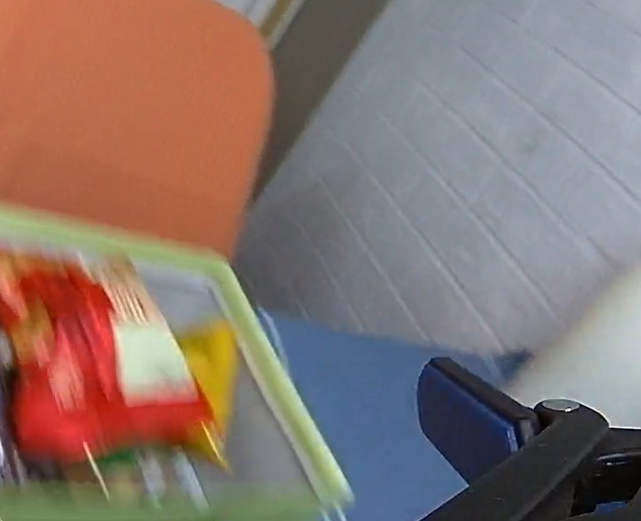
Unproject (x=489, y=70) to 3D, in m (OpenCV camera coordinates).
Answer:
(0.239, -0.257, 0.905)

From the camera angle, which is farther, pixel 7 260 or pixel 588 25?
pixel 588 25

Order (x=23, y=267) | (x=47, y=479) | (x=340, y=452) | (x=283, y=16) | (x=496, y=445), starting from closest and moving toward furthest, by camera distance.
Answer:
1. (x=496, y=445)
2. (x=47, y=479)
3. (x=23, y=267)
4. (x=340, y=452)
5. (x=283, y=16)

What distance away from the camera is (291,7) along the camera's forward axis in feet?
3.483

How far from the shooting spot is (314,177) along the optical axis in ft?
3.779

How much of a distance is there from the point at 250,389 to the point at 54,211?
40.3cm

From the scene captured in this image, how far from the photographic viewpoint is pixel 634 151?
0.717 metres

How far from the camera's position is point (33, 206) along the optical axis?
25.36 inches

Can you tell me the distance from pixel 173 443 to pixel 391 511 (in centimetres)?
21.7

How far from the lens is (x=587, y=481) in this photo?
0.091 meters

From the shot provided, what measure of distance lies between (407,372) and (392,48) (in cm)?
63.5

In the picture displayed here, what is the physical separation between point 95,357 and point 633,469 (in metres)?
0.222

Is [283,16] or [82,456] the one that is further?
[283,16]

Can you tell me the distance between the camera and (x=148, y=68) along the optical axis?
0.663 meters

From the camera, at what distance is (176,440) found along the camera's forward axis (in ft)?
0.932

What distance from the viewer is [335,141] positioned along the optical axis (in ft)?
3.699

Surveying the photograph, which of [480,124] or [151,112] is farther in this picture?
[480,124]

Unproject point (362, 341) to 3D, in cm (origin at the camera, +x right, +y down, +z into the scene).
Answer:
(3.8, 7.3, 61.2)

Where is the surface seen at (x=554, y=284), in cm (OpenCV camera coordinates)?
(27.3, 3.0, 76.7)

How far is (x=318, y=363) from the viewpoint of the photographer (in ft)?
1.765

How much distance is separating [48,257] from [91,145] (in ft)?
1.305

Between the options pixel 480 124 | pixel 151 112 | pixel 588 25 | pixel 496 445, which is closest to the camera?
pixel 496 445

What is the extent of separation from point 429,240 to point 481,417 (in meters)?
0.823
